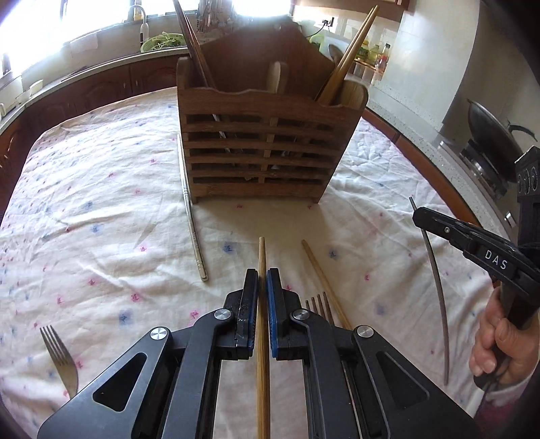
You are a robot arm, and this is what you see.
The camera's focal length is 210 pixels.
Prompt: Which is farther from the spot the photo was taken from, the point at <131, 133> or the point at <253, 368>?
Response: point at <131, 133>

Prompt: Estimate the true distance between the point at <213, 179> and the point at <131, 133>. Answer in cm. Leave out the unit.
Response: 21.1

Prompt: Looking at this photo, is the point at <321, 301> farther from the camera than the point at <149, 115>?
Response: no

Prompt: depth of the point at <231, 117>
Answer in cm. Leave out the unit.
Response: 13.9

